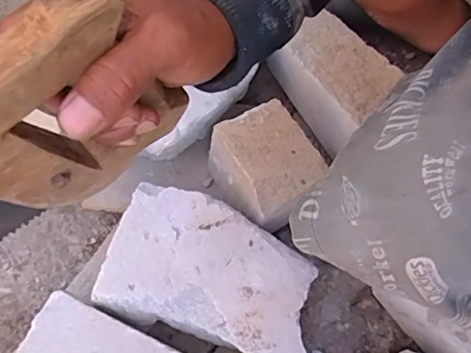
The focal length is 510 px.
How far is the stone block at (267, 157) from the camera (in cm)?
49.8
